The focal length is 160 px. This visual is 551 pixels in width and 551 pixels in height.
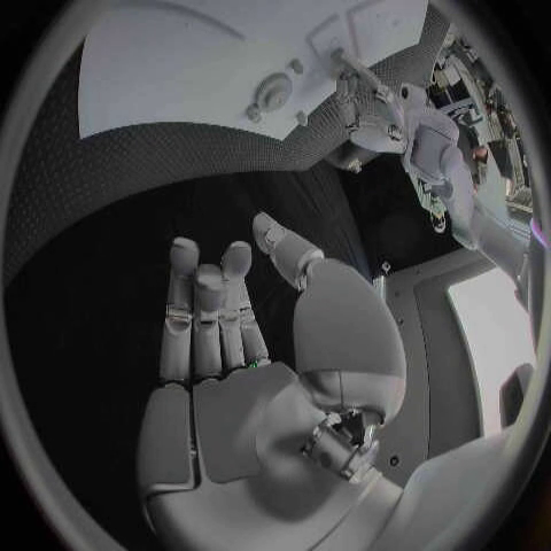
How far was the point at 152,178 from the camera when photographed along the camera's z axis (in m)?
0.190

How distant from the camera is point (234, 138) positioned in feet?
0.811

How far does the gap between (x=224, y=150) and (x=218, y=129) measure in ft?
0.214

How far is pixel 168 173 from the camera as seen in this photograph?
0.696 feet

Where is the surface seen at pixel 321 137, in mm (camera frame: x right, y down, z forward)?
(179, -388, 446)

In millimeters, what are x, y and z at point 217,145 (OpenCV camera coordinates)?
(-98, -190, 236)

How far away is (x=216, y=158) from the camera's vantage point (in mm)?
272

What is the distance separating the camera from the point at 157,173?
7.62 inches

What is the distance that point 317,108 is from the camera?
272 mm

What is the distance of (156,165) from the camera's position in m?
0.178

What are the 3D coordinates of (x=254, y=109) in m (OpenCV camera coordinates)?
(-0.026, -0.206, 0.188)

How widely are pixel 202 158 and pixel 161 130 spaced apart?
11.6 cm

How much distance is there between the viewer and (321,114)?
0.305 meters

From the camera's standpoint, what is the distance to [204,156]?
0.799 feet
